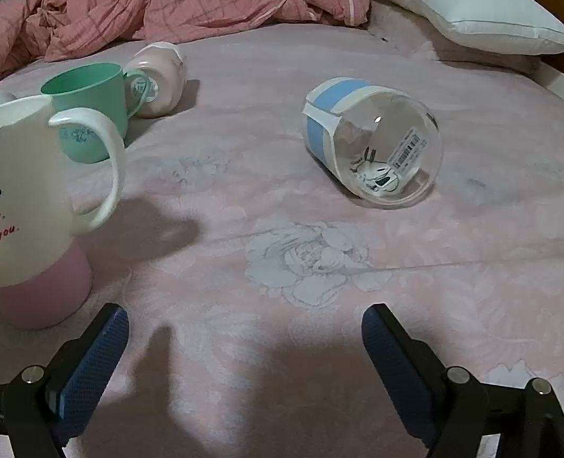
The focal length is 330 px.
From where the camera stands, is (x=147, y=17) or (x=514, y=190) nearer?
(x=514, y=190)

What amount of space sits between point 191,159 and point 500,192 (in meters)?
0.272

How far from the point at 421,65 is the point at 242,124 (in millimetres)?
457

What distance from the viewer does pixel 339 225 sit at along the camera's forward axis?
199 millimetres

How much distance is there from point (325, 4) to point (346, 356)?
3.415 ft

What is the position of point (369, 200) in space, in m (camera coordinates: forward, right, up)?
(0.224, 0.062, 0.019)

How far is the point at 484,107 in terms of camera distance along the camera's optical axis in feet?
1.340

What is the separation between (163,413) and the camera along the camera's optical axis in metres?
0.108

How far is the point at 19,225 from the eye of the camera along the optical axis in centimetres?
10.1

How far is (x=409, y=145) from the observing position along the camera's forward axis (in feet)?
0.642

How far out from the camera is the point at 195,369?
12.5cm

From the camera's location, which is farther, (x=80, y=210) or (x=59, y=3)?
(x=59, y=3)

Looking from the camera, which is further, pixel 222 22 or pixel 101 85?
pixel 222 22

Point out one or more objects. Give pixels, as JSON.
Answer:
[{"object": "blue band", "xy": [341, 93]}]

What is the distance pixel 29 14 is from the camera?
0.678m

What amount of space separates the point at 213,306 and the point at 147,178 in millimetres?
146

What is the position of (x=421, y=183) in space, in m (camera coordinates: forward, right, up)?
(0.221, 0.102, 0.032)

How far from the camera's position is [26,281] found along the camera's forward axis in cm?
11.4
